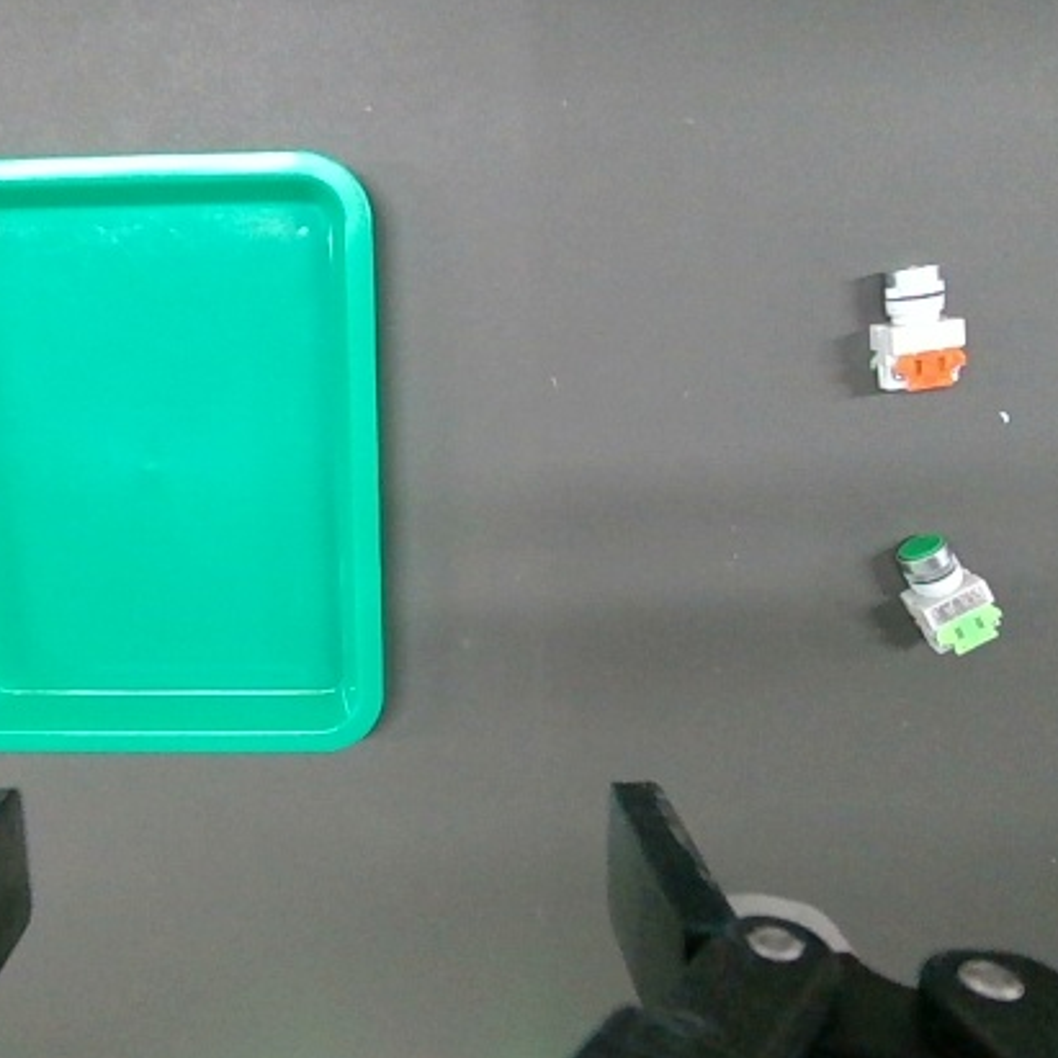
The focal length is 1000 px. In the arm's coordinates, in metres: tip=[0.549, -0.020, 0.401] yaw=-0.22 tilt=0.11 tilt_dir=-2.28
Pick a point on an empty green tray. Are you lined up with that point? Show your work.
Empty green tray: pixel (127, 451)
Spot straight below the gripper: (402, 452)
Gap right in the picture ≈ -0.156 m
Gap up in the picture ≈ 0.003 m
Picture right, in the arm's axes = (cos(yaw), sin(yaw)) = (cos(-0.22), sin(-0.22)) = (0.976, -0.218)
Picture up, in the arm's axes = (-sin(yaw), cos(yaw)) = (0.218, 0.976)
Move = gap right × picture right + gap up × picture up = -0.156 × (0.976, -0.218) + 0.003 × (0.218, 0.976) = (-0.152, 0.037) m
New position = tip + move = (0.549, -0.020) + (-0.152, 0.037) = (0.397, 0.017) m
Distance to move = √((-0.152)² + 0.037²) = 0.156 m
Lined up (within 0.02 m)? 0.156 ≥ 0.02, so no
